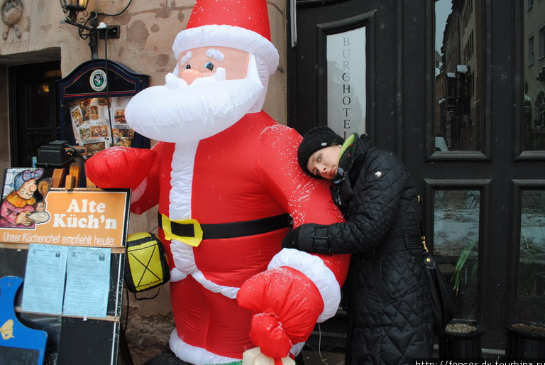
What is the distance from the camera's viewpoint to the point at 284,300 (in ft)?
5.52

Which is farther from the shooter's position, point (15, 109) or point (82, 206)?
point (15, 109)

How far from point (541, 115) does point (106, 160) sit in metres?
2.60

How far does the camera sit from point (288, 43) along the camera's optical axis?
3.25m

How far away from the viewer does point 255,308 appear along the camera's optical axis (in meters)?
1.73

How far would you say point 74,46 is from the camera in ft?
11.5

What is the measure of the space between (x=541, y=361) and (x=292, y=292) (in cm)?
168

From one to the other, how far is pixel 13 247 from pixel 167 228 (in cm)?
88

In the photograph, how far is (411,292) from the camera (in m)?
1.92

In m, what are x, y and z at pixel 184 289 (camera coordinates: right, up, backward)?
(-0.46, -0.56, -2.27)

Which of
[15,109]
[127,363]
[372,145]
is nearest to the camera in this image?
[372,145]

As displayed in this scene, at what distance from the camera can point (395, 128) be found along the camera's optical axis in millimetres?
2984

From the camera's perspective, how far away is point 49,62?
168 inches

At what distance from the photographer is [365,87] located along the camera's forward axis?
3.11 metres

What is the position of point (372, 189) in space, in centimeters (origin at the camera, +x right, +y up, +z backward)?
(43, -3, -185)

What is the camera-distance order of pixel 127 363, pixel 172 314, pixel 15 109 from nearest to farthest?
pixel 127 363
pixel 172 314
pixel 15 109

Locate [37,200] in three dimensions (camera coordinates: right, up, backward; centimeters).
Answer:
(-130, -10, -239)

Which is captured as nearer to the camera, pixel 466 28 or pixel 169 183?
pixel 169 183

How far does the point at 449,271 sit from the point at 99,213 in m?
2.25

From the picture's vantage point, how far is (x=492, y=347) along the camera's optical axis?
2.87m

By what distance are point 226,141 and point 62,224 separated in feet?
3.30

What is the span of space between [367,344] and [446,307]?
43 centimetres

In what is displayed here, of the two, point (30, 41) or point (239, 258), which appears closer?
point (239, 258)
